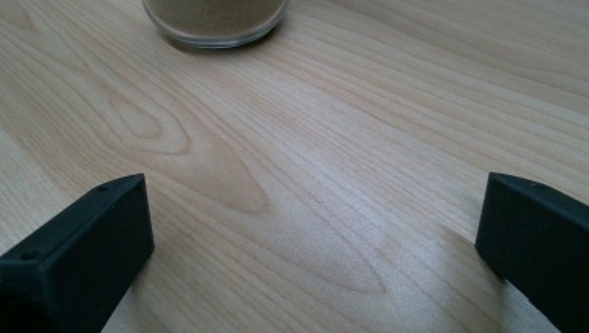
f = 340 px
What's the distance from my viewpoint to the surface at (276,27)? 20.5 centimeters
distance from camera to the surface at (152,315)? 10.5 centimeters
What's the range from the camera to the surface at (368,157)? 15.0 centimeters
Taking 9 centimeters as the threshold, is the surface at (89,95) beyond it from the camera? Write 1 for yes and 0 for no. 1
Depth of the surface at (103,312) from the viewer? 6.9 centimeters
Distance of the surface at (135,205) from the lens? 8.1 centimeters
Based on this photo, what's the distance between the surface at (89,95) and the surface at (135,205)? 11.6 centimeters
